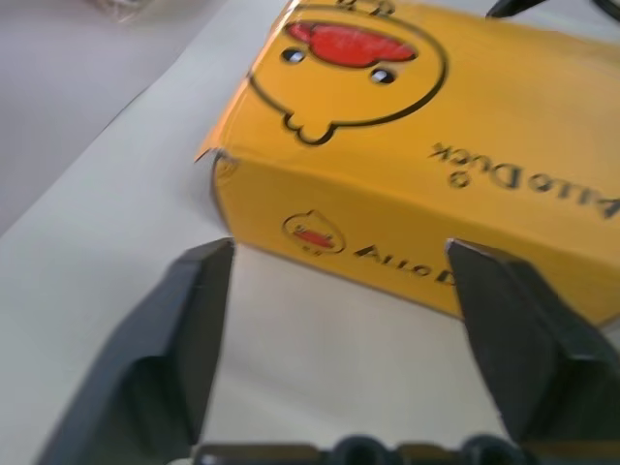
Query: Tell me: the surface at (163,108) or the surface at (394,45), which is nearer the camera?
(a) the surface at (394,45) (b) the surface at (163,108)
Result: (a) the surface at (394,45)
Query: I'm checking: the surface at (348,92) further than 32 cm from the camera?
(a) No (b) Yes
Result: (a) No
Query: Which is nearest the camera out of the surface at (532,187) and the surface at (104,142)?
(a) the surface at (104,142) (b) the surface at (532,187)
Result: (b) the surface at (532,187)
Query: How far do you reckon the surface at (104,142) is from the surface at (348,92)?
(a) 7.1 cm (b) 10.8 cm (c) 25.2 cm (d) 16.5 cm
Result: (d) 16.5 cm
